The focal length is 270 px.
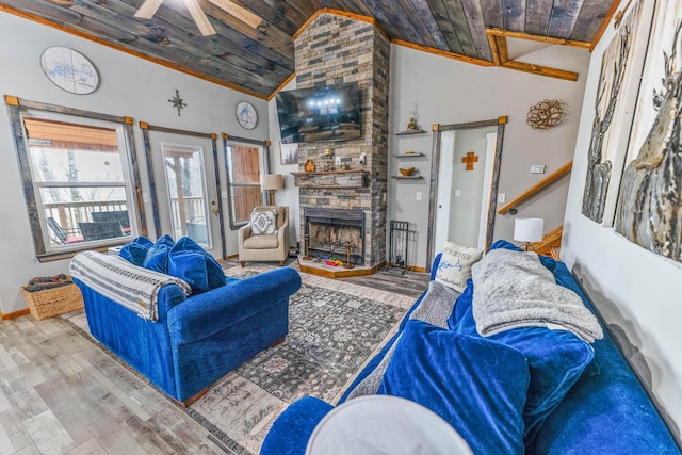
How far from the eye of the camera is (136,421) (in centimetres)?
145

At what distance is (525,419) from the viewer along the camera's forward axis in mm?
669

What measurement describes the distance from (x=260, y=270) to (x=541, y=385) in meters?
3.74

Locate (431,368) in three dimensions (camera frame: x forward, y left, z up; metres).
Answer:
(0.69, -0.23, -0.36)

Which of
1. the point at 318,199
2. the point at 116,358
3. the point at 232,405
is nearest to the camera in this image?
the point at 232,405

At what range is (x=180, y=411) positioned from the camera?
152 cm

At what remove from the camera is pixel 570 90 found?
2693 millimetres

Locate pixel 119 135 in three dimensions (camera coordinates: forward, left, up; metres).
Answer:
(3.20, 2.64, 1.10)

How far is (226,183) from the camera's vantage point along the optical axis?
4.39m

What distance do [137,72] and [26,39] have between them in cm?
91

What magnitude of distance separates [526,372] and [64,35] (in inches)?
174

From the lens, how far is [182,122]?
3.75 metres

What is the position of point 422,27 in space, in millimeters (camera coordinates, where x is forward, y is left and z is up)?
(2797, -852, 2094)

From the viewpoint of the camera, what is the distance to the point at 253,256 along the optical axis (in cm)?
407

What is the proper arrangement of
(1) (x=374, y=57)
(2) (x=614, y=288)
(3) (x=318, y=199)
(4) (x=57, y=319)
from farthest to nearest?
1. (3) (x=318, y=199)
2. (1) (x=374, y=57)
3. (4) (x=57, y=319)
4. (2) (x=614, y=288)

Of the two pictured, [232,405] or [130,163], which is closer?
[232,405]

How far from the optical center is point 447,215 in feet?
13.2

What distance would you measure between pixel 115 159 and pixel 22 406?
264 cm

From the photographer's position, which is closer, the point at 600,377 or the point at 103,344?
the point at 600,377

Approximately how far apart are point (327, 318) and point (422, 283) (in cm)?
143

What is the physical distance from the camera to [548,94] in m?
2.79

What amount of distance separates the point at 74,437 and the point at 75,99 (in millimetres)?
3146

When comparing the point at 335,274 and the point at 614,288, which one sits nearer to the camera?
the point at 614,288
